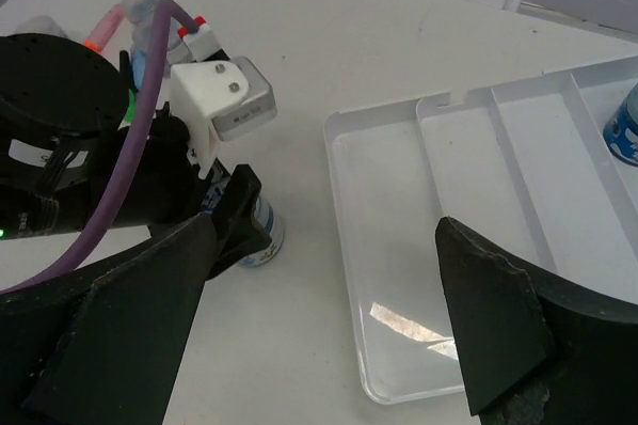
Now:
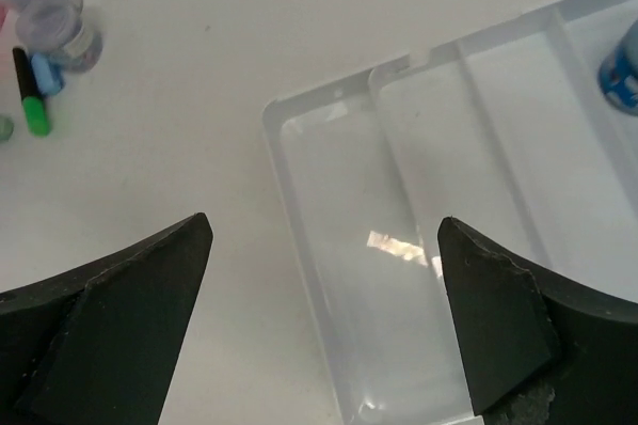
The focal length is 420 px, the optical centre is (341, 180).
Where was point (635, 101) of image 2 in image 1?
[633, 151]
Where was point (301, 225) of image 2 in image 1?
[342, 220]
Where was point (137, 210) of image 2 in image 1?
hidden
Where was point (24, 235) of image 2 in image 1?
hidden
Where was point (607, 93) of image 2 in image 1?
[610, 145]
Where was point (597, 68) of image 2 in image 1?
[603, 125]
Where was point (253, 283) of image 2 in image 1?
[292, 263]
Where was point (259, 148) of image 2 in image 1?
[314, 155]
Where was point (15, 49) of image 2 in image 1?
[122, 52]
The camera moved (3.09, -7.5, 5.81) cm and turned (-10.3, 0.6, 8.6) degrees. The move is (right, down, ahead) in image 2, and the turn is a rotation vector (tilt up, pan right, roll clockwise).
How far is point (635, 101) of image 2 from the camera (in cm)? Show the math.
Match in image 1: (633, 151)
Lens distortion: small
Without the rotation = (633, 151) rotated by (10.3, -0.6, -8.6) degrees = (624, 29)
Parallax in y = 29 - 101 = -72 px
Pixels from centre = 29 - 180 = -151 px
Depth = (focal length * move down - pixels from centre * move ahead) / parallax = (420 * (-7.5) - (-151) * 5.81) / (-72) = (-3150 - (-877.31)) / (-72) = -2272.69 / (-72) = 31.6 cm
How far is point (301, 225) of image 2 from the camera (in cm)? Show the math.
Match in image 1: (342, 220)
Lens distortion: small
Without the rotation = (342, 220) rotated by (10.3, -0.6, -8.6) degrees = (338, 144)
Parallax in y = 144 - 225 = -81 px
Pixels from centre = 144 - 180 = -36 px
Depth = (focal length * move down - pixels from centre * move ahead) / parallax = (420 * (-7.5) - (-36) * 5.81) / (-81) = (-3150 - (-209.16)) / (-81) = -2940.84 / (-81) = 36.3 cm
